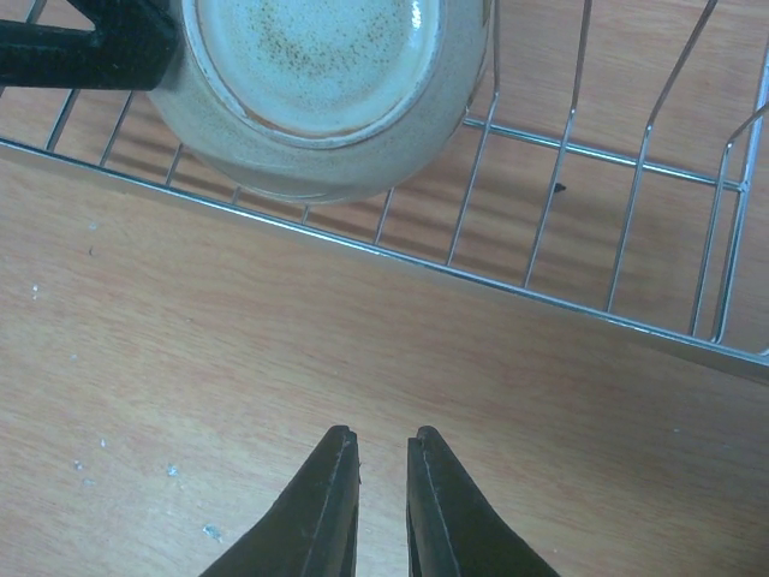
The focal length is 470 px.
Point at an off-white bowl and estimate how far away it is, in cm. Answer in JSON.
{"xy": [316, 101], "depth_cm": 11.2}
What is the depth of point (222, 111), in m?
0.113
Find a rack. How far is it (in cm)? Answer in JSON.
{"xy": [701, 339], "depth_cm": 19.2}
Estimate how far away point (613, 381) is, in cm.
19.1
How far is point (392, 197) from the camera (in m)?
0.213
